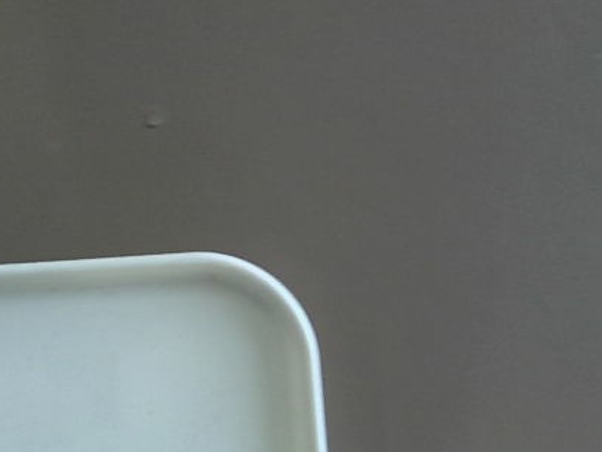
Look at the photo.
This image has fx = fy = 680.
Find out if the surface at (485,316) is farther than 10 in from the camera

Nope

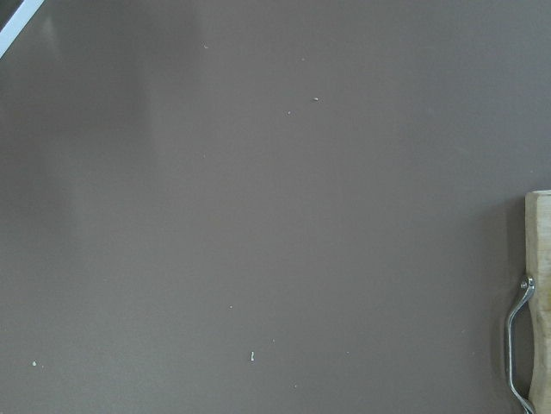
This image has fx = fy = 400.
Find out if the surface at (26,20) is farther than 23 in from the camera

Nope

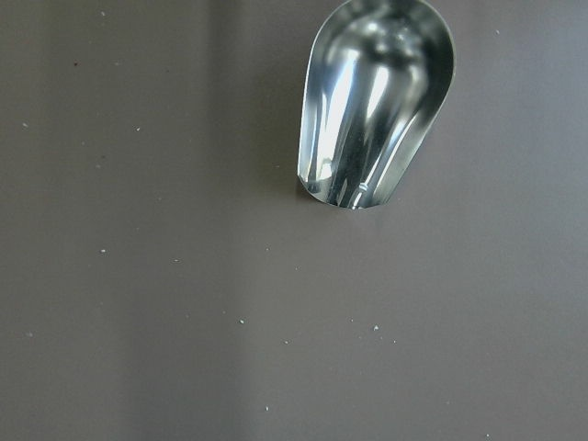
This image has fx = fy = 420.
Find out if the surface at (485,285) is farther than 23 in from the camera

Nope

